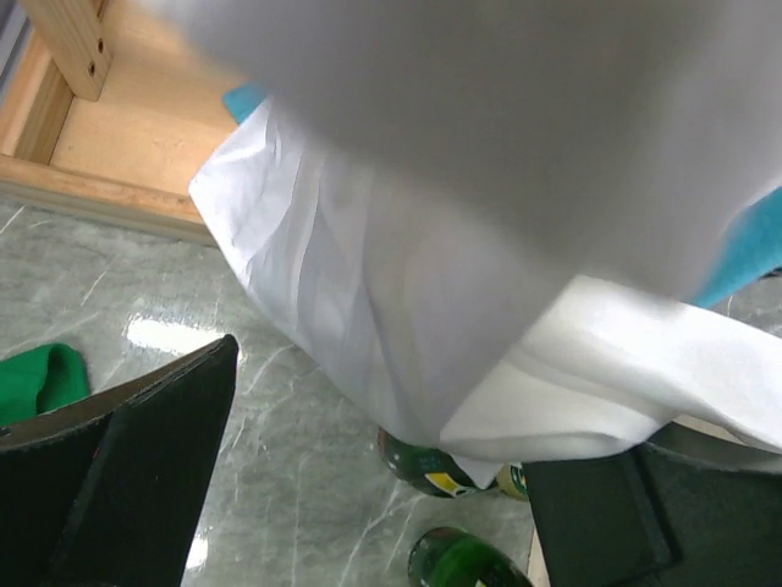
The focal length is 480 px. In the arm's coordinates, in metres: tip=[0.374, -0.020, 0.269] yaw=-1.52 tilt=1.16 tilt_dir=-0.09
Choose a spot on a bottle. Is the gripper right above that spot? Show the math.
Bottle: at (449, 557)
Going straight down, the gripper lands at: (289, 396)
Offset right in the picture ≈ 0.112 m
Offset up in the picture ≈ -0.112 m
Picture right, in the arm's axes = (cos(yaw), sin(yaw)) = (cos(-1.52), sin(-1.52)) = (0.051, -0.999)
Picture up, in the arm's axes = (-sin(yaw), cos(yaw)) = (0.999, 0.051)
Move = offset right * picture right + offset up * picture up = 0.112 * (0.051, -0.999) + (-0.112) * (0.999, 0.051) = (-0.106, -0.118) m
Target = tip + move = (0.374, -0.020) + (-0.106, -0.118) = (0.268, -0.138) m
Distance to move = sqrt((-0.106)^2 + (-0.118)^2) = 0.159 m
Lined up (within 0.02 m)? 0.159 >= 0.02, so no
